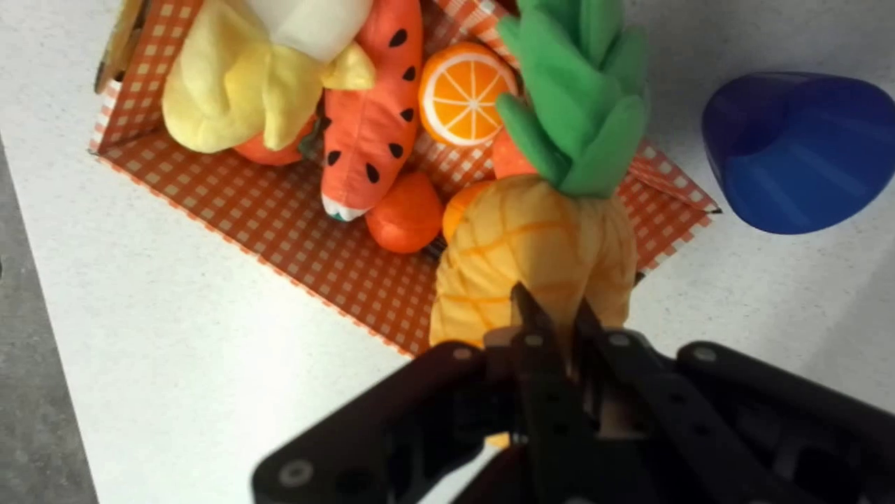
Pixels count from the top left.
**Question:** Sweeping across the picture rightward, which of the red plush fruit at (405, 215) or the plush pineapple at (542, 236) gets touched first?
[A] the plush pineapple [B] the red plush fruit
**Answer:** B

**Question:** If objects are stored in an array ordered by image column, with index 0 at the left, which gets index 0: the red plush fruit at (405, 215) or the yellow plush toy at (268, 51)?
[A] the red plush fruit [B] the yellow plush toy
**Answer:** B

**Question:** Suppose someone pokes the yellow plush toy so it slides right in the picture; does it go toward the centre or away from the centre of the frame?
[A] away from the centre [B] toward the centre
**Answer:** B

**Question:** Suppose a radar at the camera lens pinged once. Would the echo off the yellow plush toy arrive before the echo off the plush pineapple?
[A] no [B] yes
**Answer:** A

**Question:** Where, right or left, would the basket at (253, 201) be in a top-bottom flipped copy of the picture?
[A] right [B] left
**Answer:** B

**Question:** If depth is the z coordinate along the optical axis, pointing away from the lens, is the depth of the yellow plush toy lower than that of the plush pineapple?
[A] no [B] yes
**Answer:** A

